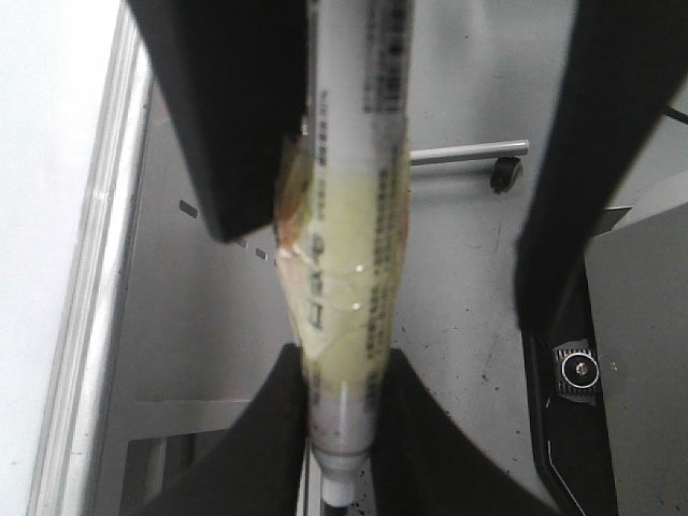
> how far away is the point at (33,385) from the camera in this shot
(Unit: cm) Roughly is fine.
~20 centimeters
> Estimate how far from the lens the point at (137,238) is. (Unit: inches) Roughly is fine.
~9 inches
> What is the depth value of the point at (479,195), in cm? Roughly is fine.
~109 centimeters
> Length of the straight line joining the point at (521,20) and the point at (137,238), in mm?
~1170 millimeters
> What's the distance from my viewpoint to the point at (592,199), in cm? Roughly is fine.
~8 centimeters
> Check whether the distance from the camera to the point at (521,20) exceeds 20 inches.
Yes
